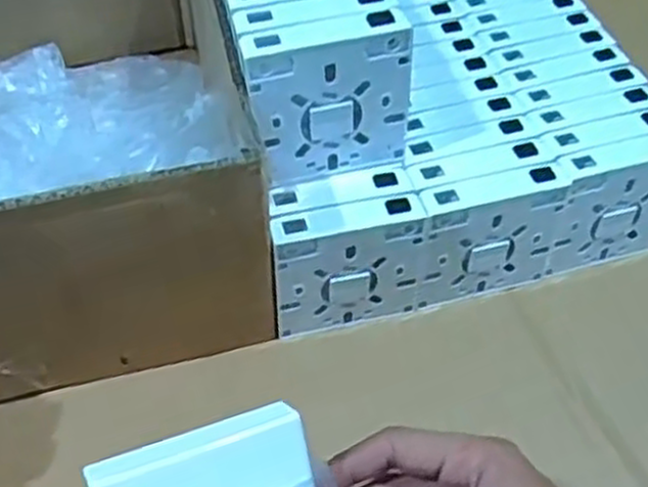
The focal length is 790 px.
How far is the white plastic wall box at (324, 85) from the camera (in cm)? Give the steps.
Edges: (249, 103), (412, 68)
Actual span ≈ 8.9 cm
Span in the image = sqrt((412 - 249)^2 + (103 - 68)^2) = 167 px
Distance = focal length * actual span / span in the image = 790 * 8.9 / 167 = 42.1 cm
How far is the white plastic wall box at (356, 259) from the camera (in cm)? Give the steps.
Edges: (274, 277), (445, 244)
Actual span ≈ 10.1 cm
Span in the image = sqrt((445 - 274)^2 + (277 - 244)^2) = 174 px
Distance = focal length * actual span / span in the image = 790 * 10.1 / 174 = 45.9 cm
